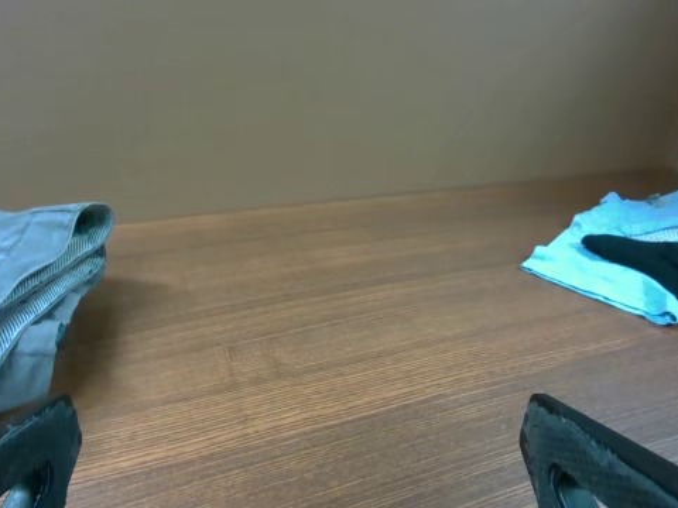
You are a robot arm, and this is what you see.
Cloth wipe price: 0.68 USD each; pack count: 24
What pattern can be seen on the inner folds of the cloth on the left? The inner folds have thin, light stripes.
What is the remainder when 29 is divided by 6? The remainder is 5.
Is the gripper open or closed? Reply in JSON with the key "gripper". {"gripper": "open"}
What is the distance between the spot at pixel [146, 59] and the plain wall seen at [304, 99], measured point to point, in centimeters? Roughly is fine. 20 cm
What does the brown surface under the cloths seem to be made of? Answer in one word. Wood
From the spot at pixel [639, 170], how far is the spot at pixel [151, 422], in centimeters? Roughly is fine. 98 cm
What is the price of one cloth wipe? One cloth wipe costs 0.68 USD.
